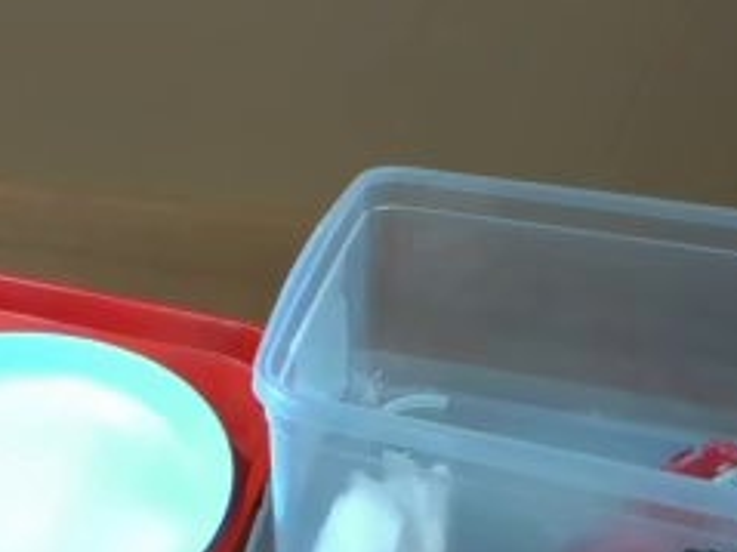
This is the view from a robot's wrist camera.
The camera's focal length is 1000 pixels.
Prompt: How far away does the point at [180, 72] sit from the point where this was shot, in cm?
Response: 60.3 cm

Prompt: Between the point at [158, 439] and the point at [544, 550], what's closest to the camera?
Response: the point at [544, 550]

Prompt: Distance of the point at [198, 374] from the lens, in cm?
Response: 45.8 cm

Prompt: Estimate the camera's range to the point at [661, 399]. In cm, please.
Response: 44.8 cm

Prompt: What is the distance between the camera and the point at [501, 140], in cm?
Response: 60.1 cm

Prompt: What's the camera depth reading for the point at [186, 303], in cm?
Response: 51.9 cm

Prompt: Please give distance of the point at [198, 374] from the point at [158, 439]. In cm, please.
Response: 5.8 cm

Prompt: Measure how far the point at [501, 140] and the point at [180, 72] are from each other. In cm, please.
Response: 19.5 cm

